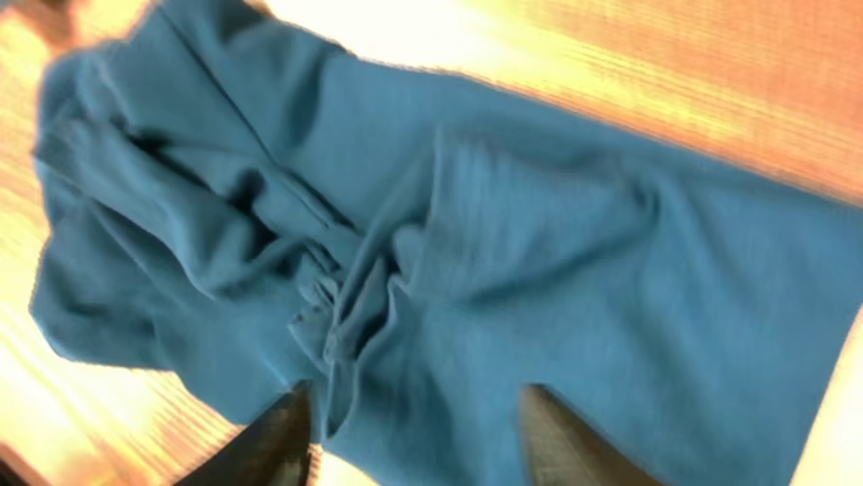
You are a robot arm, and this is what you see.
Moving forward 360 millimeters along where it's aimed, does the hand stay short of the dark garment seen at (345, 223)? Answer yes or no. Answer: no
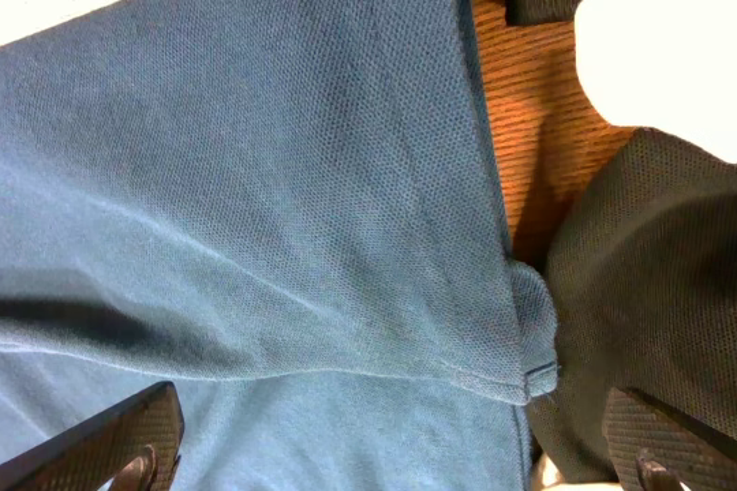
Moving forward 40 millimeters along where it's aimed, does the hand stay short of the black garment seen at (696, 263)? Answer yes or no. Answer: no
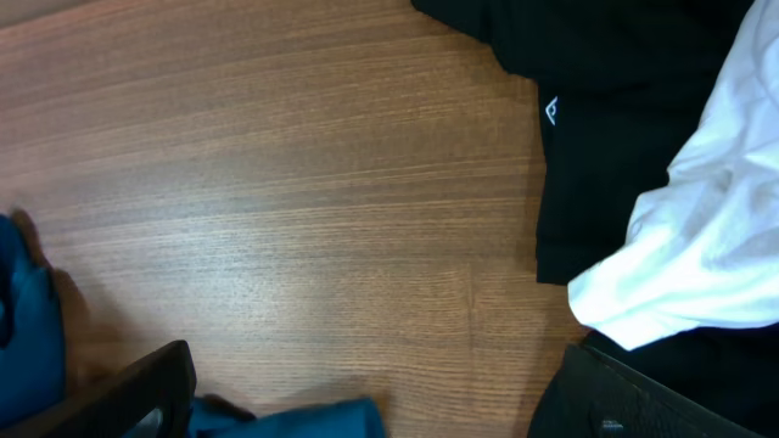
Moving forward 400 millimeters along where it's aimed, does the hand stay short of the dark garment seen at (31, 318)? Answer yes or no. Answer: no
